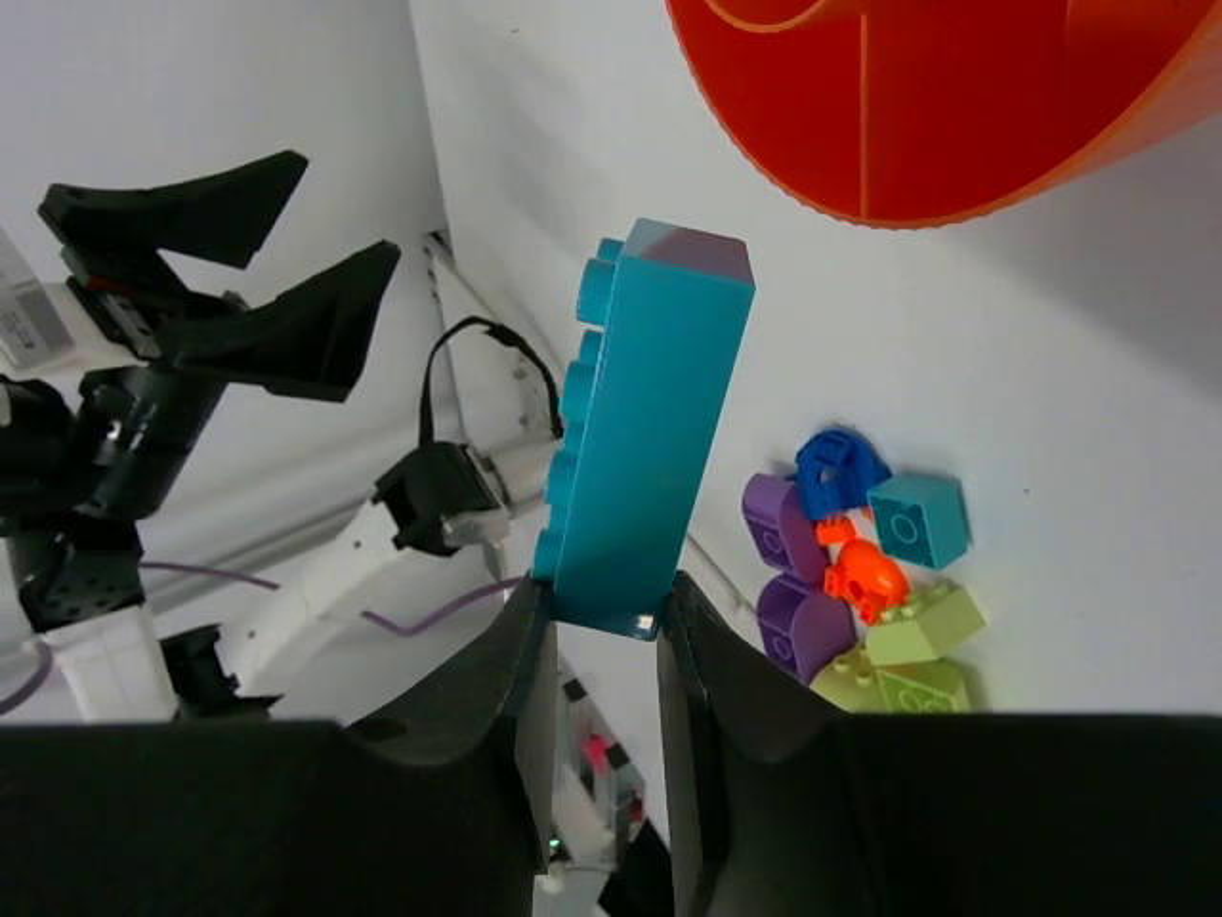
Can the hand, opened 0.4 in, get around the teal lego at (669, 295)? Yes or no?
no
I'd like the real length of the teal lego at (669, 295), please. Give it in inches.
2.7 in
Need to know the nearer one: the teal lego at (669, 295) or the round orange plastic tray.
the teal lego
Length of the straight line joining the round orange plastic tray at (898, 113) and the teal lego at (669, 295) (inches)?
3.6 in
